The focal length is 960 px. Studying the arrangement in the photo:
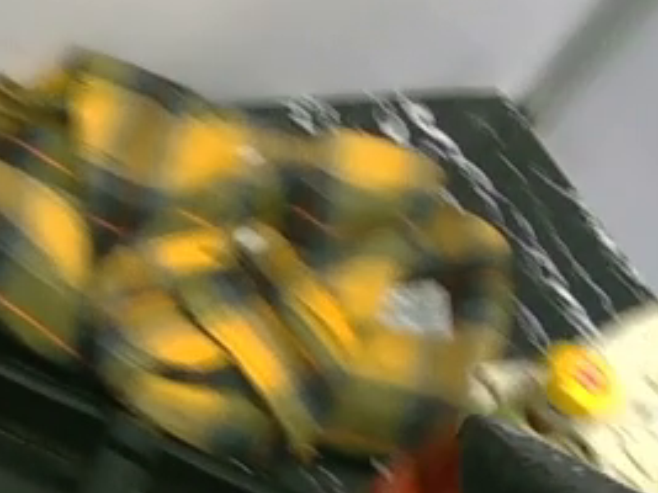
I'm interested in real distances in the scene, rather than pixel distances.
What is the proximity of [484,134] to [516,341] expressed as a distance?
230mm

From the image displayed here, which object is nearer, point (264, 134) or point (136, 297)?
point (136, 297)

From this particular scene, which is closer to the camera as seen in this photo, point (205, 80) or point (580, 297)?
point (205, 80)

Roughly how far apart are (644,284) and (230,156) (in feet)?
1.328

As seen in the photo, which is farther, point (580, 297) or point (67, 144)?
point (580, 297)

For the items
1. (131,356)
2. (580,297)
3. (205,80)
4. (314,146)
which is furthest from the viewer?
(580,297)

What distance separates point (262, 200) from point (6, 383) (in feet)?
0.687

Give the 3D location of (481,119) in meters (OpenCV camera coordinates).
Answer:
(0.133, -0.112, 0.896)

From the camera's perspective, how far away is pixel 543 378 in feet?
1.447

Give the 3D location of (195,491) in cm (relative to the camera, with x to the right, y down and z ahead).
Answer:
(-7.0, 13.0, 49.6)

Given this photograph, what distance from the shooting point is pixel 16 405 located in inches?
18.79

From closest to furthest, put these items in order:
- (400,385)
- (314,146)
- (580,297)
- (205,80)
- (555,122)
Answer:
(400,385), (314,146), (205,80), (580,297), (555,122)

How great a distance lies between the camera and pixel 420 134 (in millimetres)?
839

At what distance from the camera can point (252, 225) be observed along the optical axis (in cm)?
60.4

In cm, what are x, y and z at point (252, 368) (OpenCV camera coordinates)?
(-4.4, 7.0, 54.6)

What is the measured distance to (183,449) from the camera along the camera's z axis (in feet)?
1.597

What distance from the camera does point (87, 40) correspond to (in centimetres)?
61.7

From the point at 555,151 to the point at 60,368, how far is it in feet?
1.958

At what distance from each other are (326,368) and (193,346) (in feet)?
0.273

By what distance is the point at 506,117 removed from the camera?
36.08 inches

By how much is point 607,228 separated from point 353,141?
0.315 metres

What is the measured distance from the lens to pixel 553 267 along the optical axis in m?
0.805

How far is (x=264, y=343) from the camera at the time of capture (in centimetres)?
56.2
